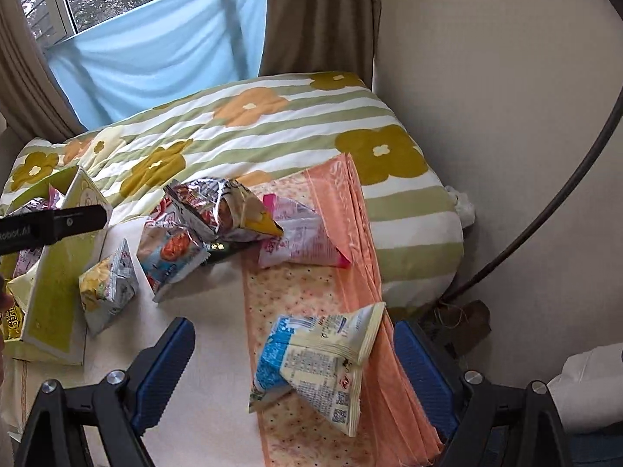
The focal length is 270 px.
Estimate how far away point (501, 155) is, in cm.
54.2
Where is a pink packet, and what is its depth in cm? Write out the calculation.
Pixel: (304, 235)
Edges: (303, 204), (303, 264)
Size in pixels = 264 - 204 = 60 px
Real size ~ 7.1 cm
Distance = focal length * real size / size in pixels = 270 * 7.1 / 60 = 31.9 cm
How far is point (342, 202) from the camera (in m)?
0.372
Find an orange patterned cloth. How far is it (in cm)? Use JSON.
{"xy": [335, 291], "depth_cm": 31.0}
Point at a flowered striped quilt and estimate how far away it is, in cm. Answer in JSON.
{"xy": [291, 127], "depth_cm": 80.7}
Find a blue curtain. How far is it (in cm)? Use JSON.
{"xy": [170, 53], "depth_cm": 103.2}
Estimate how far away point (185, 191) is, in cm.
29.1
